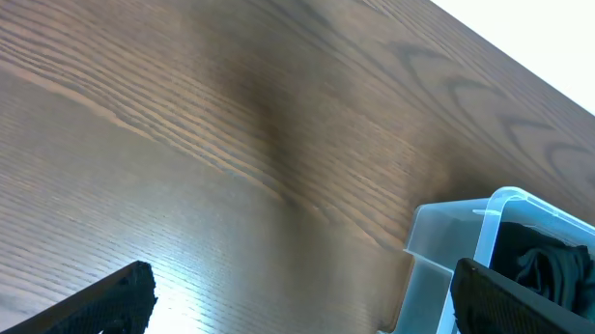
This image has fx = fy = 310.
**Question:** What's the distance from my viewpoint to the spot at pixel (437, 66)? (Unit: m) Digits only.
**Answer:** 0.449

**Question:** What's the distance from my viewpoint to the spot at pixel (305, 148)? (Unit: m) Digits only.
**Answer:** 0.382

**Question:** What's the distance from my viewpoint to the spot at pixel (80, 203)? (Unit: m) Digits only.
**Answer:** 0.310

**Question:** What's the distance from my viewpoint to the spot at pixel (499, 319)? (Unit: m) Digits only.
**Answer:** 0.070

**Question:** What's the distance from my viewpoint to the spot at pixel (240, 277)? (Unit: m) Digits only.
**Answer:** 0.348

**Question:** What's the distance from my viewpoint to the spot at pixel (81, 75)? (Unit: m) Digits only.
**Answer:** 0.319

